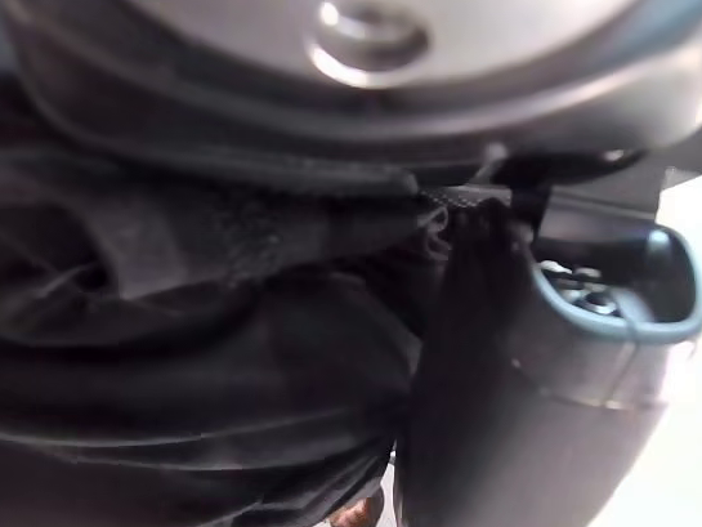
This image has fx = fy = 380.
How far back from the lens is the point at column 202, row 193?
6.7 cm
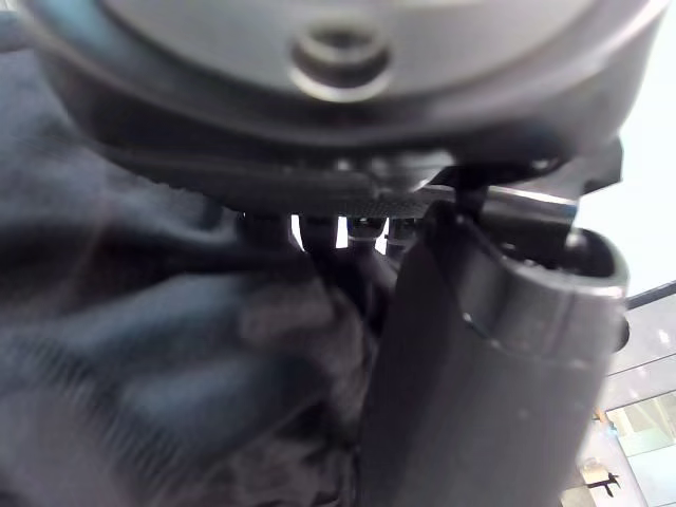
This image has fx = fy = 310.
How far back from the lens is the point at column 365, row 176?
6.3 cm
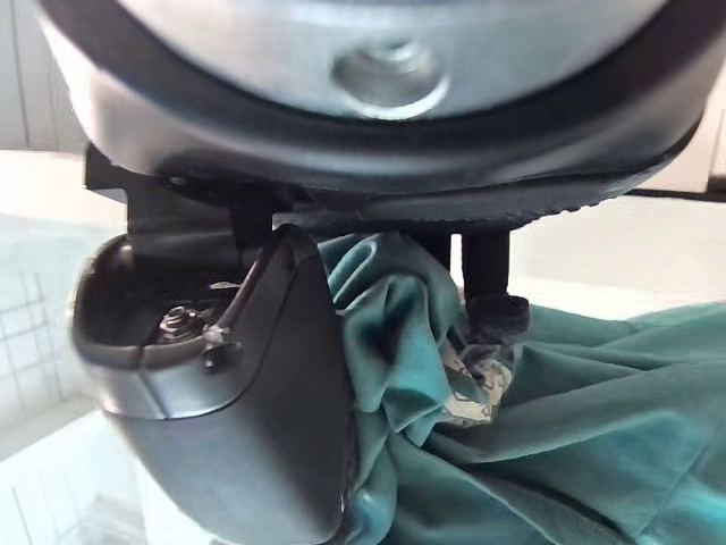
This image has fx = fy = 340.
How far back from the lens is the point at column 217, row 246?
6.1 cm
